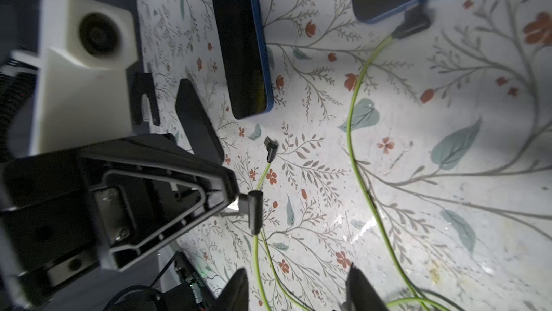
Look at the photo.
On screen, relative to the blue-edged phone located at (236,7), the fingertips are lower.
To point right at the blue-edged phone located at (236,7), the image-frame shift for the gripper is up.
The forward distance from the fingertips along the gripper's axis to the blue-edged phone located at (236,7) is 20.5 cm.
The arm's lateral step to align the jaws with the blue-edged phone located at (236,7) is 6.7 cm left.
